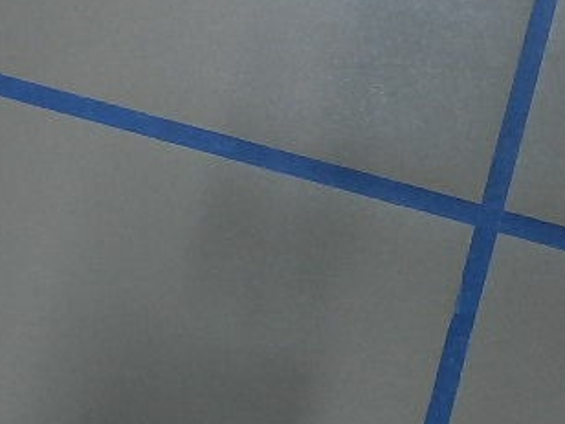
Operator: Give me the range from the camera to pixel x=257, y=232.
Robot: 37.4 cm
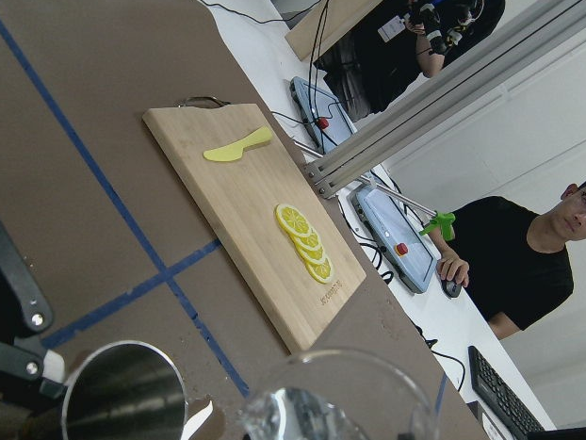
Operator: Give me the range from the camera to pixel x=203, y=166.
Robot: 51.5 cm
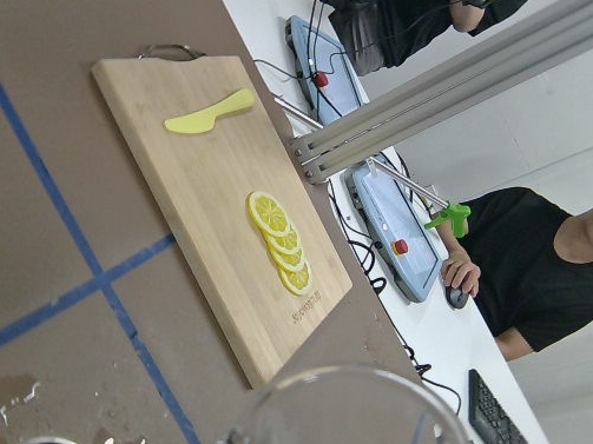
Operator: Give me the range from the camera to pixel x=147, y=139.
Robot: 49.4 cm
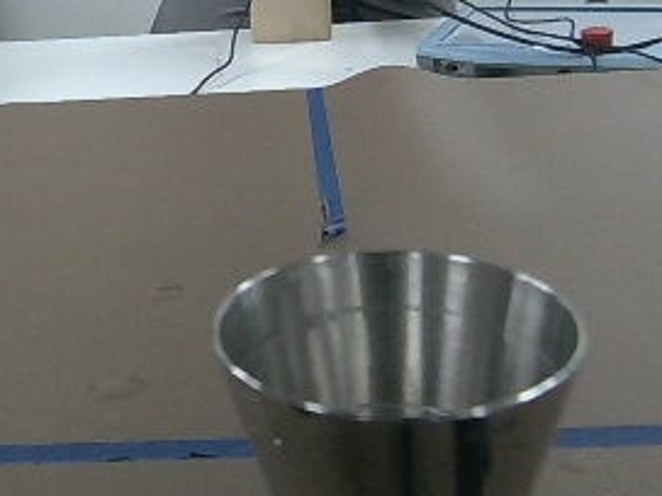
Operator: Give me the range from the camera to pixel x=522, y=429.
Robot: 13.9 cm
